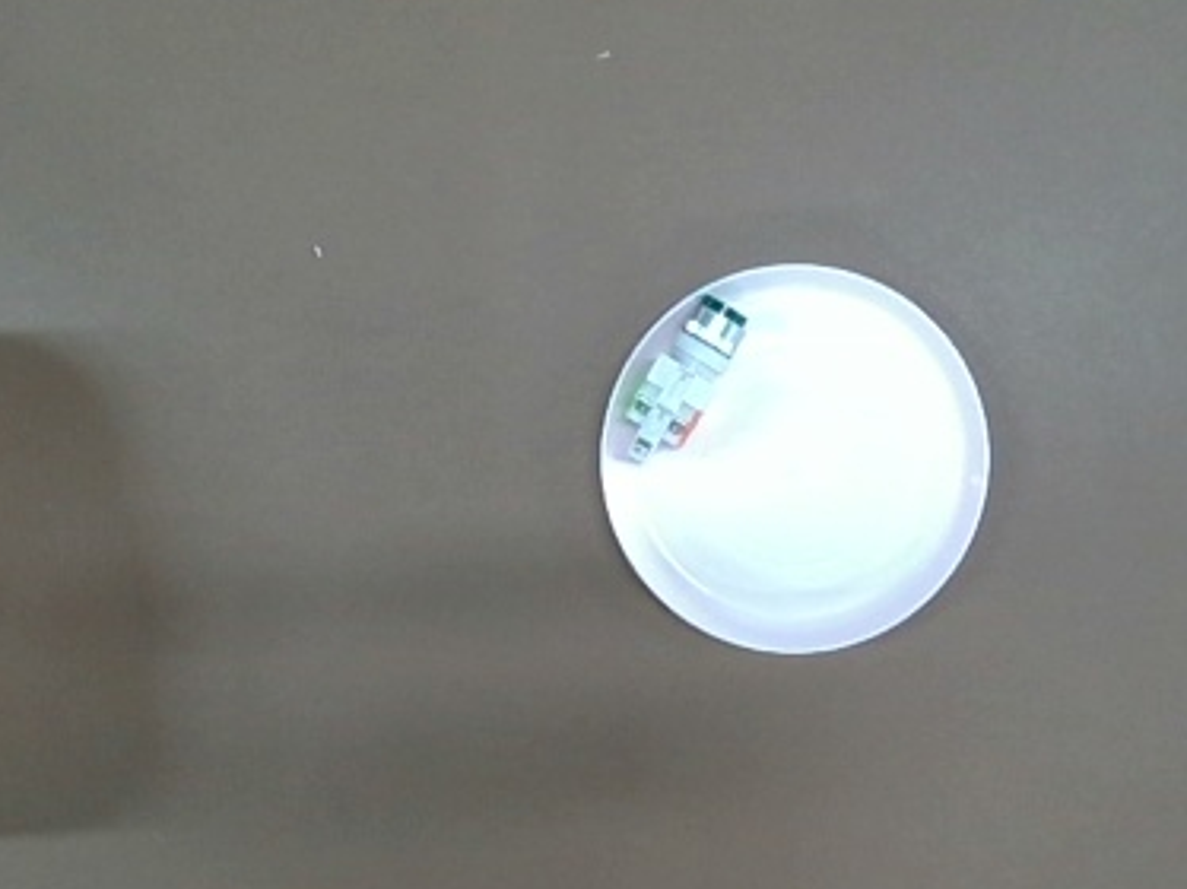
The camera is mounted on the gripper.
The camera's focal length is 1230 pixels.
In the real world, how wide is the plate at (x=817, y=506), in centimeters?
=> 18.4
